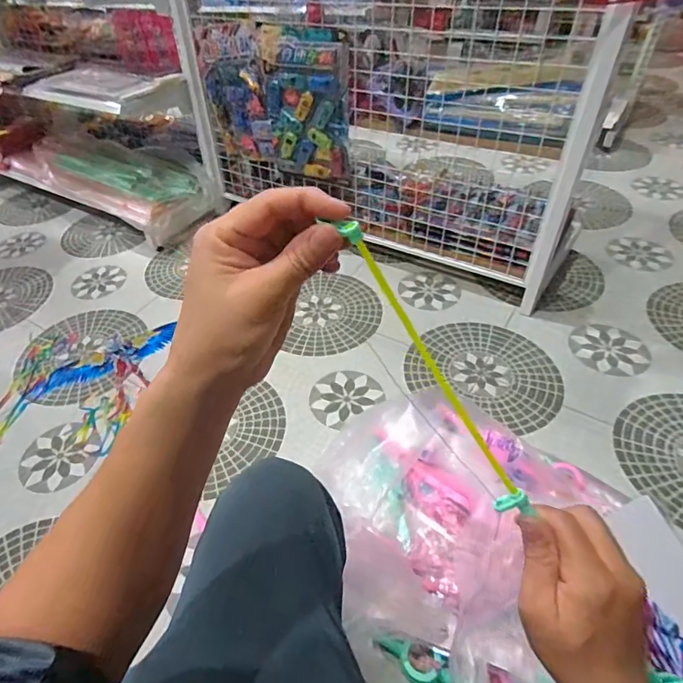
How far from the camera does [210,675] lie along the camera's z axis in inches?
16.59

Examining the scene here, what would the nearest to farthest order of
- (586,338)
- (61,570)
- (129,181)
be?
(61,570) < (586,338) < (129,181)

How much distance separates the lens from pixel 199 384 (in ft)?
0.888

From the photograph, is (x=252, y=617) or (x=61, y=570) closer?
(x=61, y=570)

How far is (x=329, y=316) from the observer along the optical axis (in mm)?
1408

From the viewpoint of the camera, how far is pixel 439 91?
116.1 centimetres

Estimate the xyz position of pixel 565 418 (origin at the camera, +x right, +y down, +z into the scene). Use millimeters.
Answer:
(508, 175, 1160)

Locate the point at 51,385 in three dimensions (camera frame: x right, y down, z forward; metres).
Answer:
(-0.781, 0.118, 1.220)

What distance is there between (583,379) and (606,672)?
1.012 meters

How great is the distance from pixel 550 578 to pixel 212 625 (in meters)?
0.296

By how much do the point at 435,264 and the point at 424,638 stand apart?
1082mm

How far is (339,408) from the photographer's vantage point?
117.2cm

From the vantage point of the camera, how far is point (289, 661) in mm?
432

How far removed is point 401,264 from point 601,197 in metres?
0.773

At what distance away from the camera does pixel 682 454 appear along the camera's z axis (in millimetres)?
1094

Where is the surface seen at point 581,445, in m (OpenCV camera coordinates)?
(0.520, 0.226, 1.111)

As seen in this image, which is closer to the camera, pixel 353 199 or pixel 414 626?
pixel 414 626

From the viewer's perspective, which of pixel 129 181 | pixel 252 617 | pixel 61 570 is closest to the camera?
pixel 61 570

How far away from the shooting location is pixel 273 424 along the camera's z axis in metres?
1.147

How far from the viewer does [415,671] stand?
795 millimetres

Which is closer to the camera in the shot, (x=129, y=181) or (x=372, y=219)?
(x=372, y=219)

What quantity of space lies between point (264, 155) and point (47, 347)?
899mm

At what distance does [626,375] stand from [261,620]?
1.115 meters
